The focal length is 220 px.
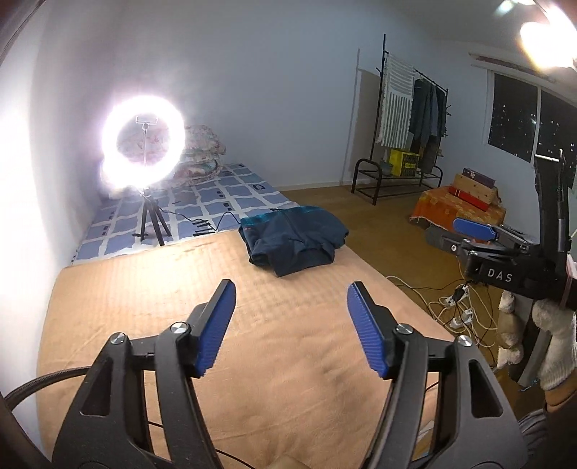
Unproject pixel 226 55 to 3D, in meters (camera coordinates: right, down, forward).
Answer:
(-0.461, -1.287, 1.222)

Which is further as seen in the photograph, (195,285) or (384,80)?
(384,80)

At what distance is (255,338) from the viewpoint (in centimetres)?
39.7

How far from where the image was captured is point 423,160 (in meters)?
2.11

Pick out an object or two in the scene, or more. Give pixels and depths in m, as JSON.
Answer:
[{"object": "tan blanket", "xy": [252, 343], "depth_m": 0.387}]

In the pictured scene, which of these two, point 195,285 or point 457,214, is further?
point 457,214

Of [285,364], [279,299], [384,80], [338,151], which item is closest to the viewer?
[285,364]

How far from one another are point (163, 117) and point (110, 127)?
0.17m

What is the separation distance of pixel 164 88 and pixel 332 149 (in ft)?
5.38

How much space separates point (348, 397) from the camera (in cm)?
29.3

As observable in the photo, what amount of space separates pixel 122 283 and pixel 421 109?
100.34 inches

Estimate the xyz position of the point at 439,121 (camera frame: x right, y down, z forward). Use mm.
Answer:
(1642, -1175, 1792)

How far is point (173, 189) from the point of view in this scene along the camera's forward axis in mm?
1094

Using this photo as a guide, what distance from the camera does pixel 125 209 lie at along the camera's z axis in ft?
2.78

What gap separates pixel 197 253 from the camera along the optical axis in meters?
0.62

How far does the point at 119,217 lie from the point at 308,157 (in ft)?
5.50

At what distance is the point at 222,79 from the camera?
1318 millimetres

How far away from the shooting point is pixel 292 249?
1.943 ft
